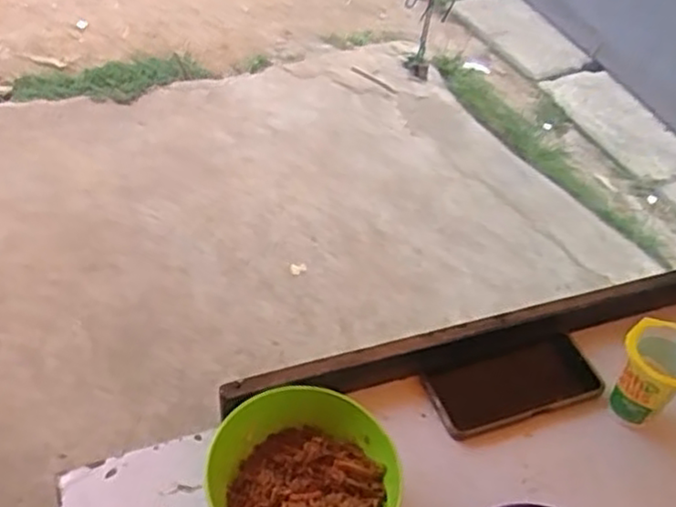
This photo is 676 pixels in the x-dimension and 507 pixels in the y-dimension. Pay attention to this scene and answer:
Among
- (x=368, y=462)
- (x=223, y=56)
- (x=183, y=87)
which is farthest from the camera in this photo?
(x=223, y=56)

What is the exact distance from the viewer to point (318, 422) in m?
0.623

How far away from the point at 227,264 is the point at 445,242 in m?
0.624

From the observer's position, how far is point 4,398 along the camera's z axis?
1513mm

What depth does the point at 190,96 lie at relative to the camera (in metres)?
2.356

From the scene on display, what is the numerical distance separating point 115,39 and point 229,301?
149.7 centimetres

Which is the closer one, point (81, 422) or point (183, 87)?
point (81, 422)

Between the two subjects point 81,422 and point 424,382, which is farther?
point 81,422

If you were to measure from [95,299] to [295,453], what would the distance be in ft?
4.067

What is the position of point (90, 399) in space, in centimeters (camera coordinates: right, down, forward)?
(-53.2, 31.5, 154.1)

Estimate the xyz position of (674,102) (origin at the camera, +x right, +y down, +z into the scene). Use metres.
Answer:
(0.515, -0.231, 1.153)

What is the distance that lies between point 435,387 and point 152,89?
72.16 inches

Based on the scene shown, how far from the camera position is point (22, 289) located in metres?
1.729

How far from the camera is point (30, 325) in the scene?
1.638 metres

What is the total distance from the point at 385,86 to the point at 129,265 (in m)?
1.145

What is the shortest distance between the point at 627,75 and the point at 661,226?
1.321 m

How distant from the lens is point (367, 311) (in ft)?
6.176

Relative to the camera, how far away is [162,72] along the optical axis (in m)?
2.390

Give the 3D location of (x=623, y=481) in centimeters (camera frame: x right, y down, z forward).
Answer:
(25.9, 20.8, 68.2)

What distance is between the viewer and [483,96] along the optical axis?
2.825 meters

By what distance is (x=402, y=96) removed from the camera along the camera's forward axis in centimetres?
249.9

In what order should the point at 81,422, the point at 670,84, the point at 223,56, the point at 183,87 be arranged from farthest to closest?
the point at 223,56
the point at 183,87
the point at 81,422
the point at 670,84

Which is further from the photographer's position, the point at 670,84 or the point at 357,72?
the point at 357,72
